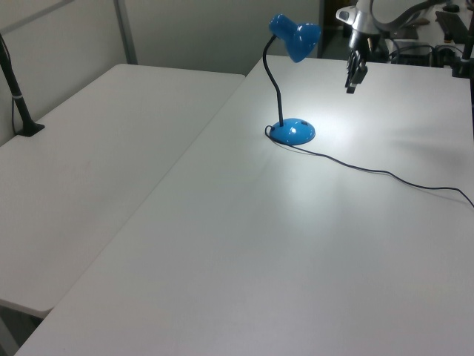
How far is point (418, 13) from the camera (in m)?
1.021
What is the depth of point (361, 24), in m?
1.130
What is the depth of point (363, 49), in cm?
117.0
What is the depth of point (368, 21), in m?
1.117
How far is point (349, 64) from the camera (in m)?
1.255
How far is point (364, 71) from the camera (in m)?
1.180
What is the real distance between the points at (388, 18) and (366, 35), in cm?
20.0
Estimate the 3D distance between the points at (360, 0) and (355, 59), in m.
0.155
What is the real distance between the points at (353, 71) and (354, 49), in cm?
6.5
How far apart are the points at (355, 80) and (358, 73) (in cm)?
3.0
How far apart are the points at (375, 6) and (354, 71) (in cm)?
24.9
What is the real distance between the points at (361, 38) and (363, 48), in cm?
2.8
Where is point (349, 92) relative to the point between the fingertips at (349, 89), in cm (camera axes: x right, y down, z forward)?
-0.7, 1.2, -2.0
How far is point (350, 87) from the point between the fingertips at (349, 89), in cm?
3.3
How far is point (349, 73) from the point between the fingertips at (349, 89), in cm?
4.3
